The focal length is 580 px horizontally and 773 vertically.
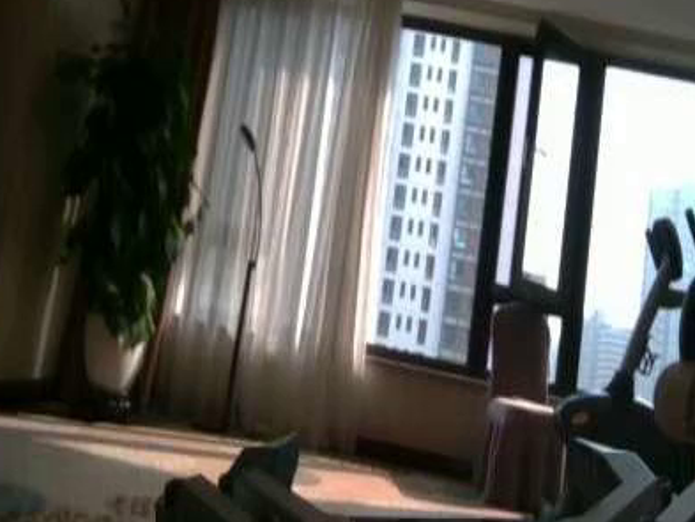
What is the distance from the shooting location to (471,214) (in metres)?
3.904

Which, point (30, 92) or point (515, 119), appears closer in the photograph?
point (30, 92)

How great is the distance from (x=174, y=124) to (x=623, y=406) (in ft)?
8.537

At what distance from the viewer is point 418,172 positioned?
13.026 ft

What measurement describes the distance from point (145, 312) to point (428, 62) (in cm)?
225.6

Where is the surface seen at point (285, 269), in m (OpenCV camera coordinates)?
(-0.395, 0.044, 3.789)

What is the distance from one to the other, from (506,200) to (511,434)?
4.406 feet

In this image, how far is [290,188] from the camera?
151.81 inches

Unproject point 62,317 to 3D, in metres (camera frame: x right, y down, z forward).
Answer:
(-1.674, 0.252, 3.569)

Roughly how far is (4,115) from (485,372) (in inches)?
116.20

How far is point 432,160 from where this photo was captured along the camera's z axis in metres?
3.970

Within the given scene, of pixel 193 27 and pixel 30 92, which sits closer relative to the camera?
pixel 30 92

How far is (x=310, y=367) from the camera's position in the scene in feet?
12.045

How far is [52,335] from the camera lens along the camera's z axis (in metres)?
3.496

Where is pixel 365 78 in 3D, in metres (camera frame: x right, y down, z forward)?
(0.126, -0.924, 3.881)

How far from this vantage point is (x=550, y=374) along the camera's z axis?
12.023 ft

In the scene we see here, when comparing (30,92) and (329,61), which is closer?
(30,92)

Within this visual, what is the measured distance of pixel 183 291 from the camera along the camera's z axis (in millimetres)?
3851

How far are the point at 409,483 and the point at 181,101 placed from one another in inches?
79.70

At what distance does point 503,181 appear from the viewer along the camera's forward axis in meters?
3.904

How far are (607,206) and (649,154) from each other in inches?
16.29
